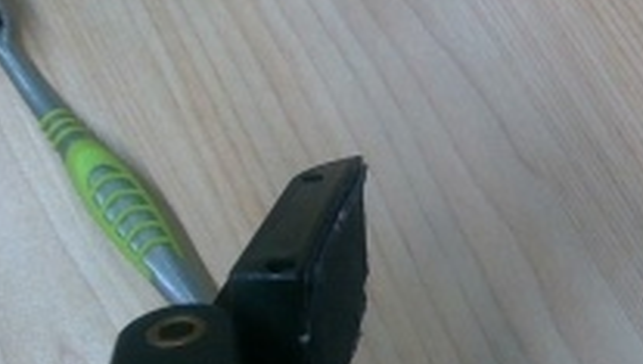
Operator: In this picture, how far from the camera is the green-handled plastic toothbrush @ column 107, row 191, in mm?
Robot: around 172 millimeters
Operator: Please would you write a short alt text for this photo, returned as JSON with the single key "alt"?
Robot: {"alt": "A black gripper above a wood-grain surface, next to a slim green and grey handled item"}
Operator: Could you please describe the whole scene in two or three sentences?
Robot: A slim grey item with a ribbed green grip, which looks like a toothbrush, lies on a pale wood-grain surface. A black gripper part reaches in from the bottom of the view, with a round brass-coloured fitting beside it. The rest of the surface is clear.
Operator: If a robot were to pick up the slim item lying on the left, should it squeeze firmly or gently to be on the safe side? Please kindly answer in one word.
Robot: Gently
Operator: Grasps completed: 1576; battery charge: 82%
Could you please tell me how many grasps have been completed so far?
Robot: 1576 grasps
